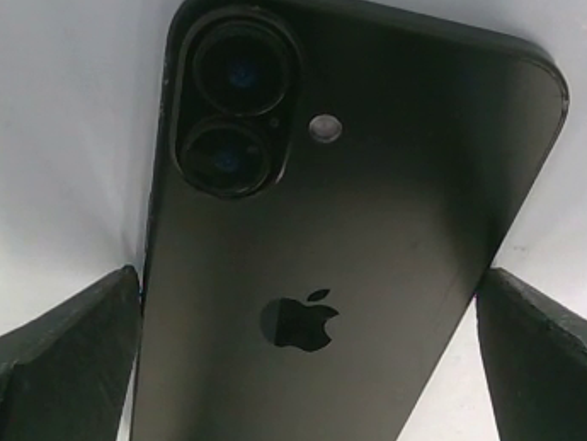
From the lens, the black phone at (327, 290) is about 14.4cm away.
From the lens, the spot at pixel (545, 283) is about 14.6cm away.
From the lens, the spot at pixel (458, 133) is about 11.7cm away.
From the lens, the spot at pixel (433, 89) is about 11.2cm away.
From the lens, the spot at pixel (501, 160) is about 12.1cm away.
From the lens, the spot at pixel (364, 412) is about 17.4cm away.
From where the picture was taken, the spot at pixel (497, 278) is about 13.6cm away.
